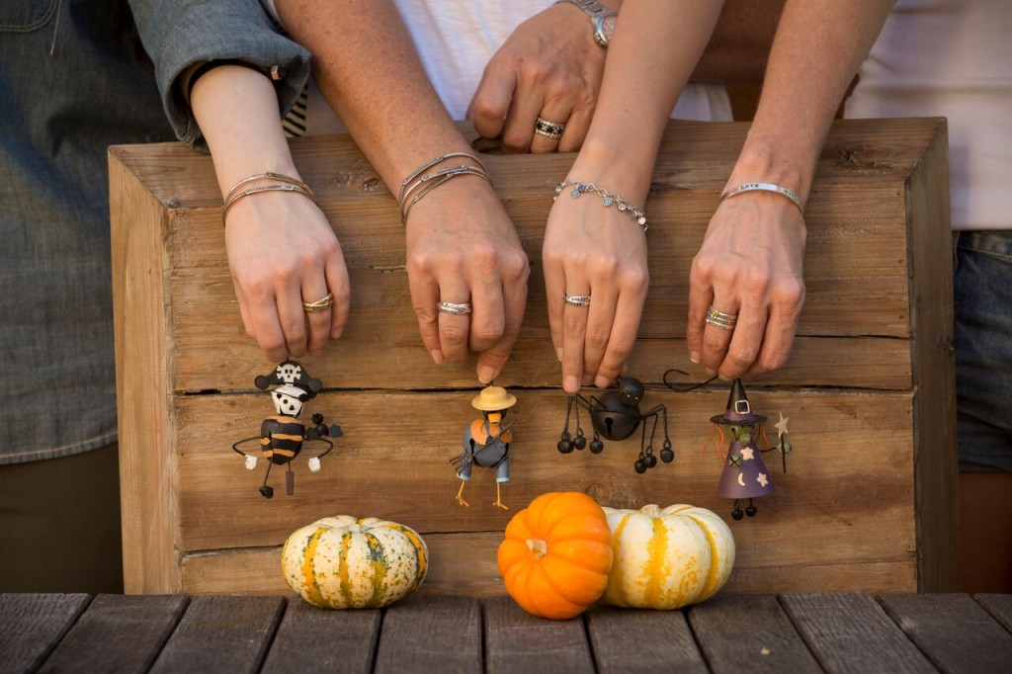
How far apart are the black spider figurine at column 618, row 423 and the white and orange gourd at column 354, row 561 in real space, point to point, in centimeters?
About 21.9cm
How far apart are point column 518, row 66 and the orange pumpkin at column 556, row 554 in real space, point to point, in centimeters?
About 38.5cm
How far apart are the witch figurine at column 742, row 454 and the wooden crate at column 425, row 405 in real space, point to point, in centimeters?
About 23.3cm
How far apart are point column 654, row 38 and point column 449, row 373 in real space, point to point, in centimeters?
About 28.8cm
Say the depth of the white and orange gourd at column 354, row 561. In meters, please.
About 0.960m
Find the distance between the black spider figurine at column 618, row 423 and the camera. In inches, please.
About 41.4in
